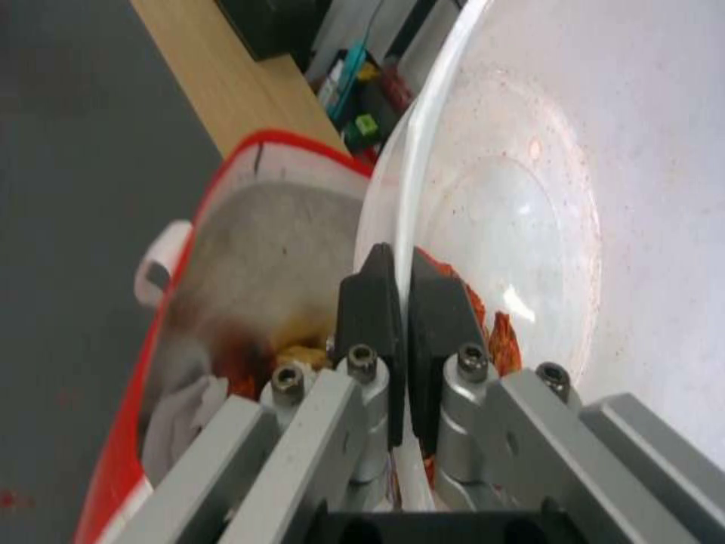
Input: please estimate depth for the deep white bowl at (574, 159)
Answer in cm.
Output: approximately 21 cm
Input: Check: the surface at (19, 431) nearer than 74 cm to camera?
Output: yep
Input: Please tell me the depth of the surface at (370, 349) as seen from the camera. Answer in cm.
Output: approximately 9 cm
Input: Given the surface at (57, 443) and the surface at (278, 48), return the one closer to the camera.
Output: the surface at (57, 443)
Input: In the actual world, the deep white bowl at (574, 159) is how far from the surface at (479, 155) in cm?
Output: approximately 6 cm
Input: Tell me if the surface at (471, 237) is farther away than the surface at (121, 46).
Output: nope
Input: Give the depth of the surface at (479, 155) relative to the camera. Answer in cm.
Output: approximately 20 cm
